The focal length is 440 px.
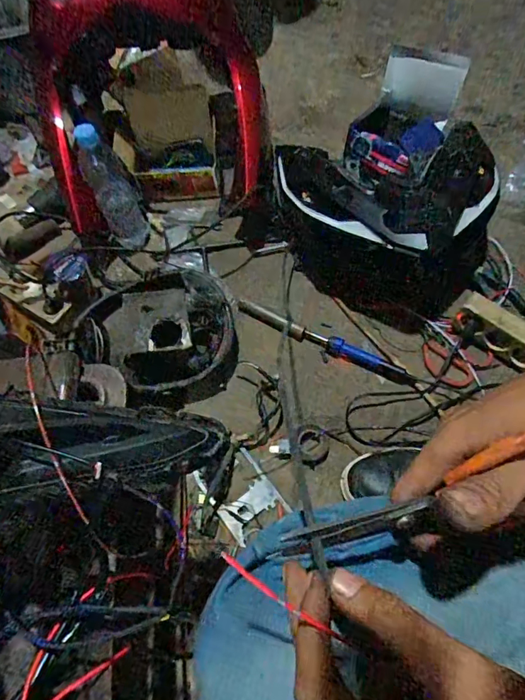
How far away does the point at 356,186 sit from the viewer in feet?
2.406

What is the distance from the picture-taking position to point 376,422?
69.0 centimetres

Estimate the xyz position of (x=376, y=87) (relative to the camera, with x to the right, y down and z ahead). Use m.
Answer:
(0.290, -0.670, 1.117)

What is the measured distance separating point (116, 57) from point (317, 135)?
48.2 cm

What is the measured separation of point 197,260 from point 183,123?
0.961 feet

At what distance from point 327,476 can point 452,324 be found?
0.338 meters

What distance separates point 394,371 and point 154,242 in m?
0.533

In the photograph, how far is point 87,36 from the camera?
2.500 ft

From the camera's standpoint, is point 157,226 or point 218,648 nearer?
point 218,648

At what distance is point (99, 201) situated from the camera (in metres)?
0.803

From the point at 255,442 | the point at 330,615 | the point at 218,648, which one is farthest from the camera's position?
the point at 255,442

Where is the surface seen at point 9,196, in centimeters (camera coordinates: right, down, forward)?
(-55.8, -33.8, 96.3)

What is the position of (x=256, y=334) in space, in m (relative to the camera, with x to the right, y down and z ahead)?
(-0.010, -0.027, 0.765)

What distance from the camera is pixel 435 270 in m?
0.777

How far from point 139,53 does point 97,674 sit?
0.911m

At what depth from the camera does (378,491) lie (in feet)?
2.000

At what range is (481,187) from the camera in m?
0.696

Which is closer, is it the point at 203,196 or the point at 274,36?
the point at 203,196

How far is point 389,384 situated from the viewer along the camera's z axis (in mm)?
704

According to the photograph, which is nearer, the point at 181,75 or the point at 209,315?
the point at 209,315

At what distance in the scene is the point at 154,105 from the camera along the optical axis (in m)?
0.863

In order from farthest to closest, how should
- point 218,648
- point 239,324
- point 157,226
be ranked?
point 157,226, point 239,324, point 218,648

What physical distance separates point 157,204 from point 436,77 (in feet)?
2.007
